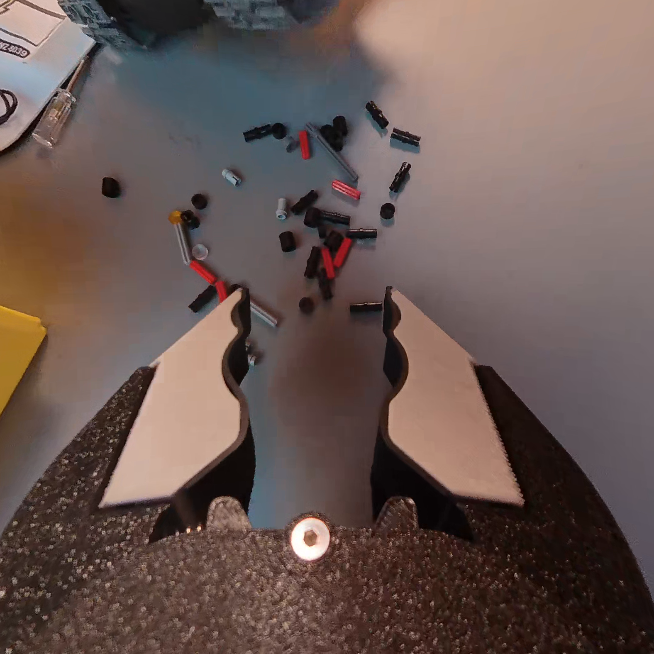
* **depth order point (112,601) vs point (145,165) - farther:** point (145,165)
* **point (562,20) camera depth (metres):** 0.197
* **depth at point (562,216) (metres):** 0.175
* **camera range to point (359,191) (metres):** 0.176
